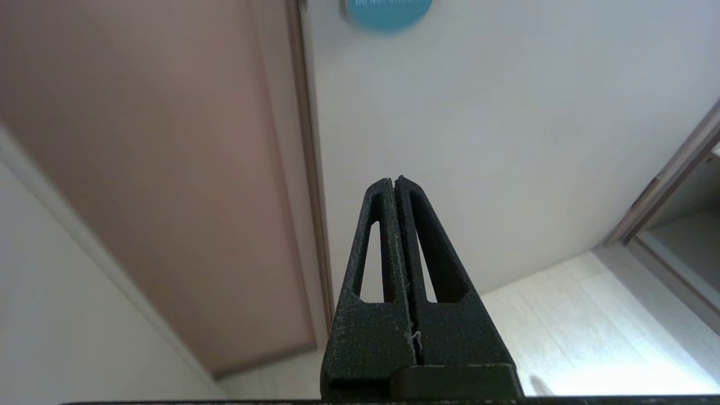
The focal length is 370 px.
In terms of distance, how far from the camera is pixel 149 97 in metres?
0.42

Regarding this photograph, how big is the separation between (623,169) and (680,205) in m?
0.41

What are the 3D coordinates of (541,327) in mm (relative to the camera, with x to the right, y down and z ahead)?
(513, 324, 1005)

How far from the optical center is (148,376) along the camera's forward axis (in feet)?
1.49

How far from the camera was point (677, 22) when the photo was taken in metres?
0.57

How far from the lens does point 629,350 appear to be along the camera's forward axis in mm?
963

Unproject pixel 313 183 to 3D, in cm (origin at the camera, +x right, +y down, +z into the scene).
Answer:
(-6.4, -4.0, 55.4)

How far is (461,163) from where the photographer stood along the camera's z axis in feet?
2.04

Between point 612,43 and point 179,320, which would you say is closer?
point 612,43

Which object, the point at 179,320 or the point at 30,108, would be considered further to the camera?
the point at 179,320

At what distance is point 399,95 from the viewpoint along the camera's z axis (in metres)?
0.48

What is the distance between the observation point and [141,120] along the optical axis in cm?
43.6

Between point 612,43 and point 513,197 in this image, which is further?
point 513,197

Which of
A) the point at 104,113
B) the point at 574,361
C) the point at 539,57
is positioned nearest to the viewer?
the point at 104,113

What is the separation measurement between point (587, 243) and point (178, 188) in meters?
1.14

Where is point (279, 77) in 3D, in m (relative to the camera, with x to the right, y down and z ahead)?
(-0.093, -0.160, 0.441)

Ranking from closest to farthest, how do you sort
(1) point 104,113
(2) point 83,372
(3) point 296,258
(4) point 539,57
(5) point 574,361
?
(2) point 83,372 < (1) point 104,113 < (4) point 539,57 < (3) point 296,258 < (5) point 574,361

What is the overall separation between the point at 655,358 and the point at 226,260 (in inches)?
43.42

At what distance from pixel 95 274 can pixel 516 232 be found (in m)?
0.82

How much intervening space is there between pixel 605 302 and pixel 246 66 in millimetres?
1131

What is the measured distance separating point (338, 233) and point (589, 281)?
2.856ft

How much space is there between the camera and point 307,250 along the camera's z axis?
0.66 m

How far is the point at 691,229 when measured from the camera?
112.6cm
